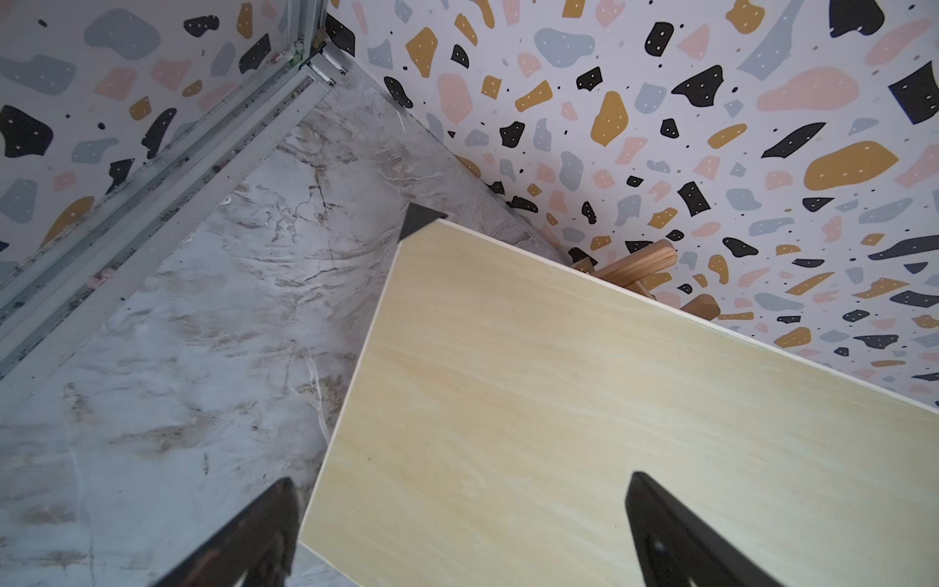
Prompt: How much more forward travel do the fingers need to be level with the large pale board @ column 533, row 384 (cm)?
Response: 12.0 cm.

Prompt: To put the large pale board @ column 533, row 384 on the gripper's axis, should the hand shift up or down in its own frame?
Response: Down.

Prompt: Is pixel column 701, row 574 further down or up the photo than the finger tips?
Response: Down.

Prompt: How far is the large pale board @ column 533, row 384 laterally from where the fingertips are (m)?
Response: 0.048 m right.

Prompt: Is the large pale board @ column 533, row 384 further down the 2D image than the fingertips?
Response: No.

